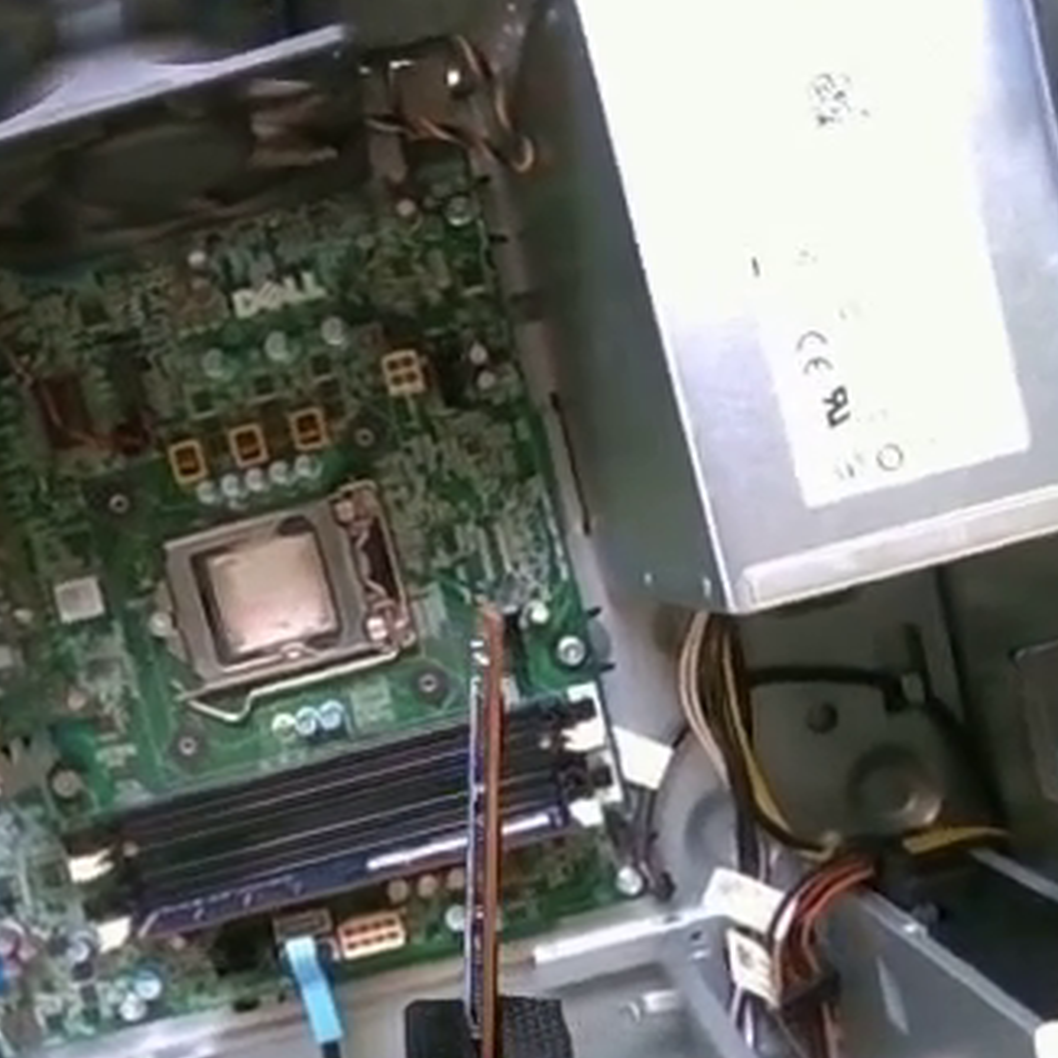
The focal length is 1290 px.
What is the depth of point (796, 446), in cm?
23.6
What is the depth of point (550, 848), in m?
0.391
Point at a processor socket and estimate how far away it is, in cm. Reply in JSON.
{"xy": [283, 595], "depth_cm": 37.9}
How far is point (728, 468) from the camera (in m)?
0.237
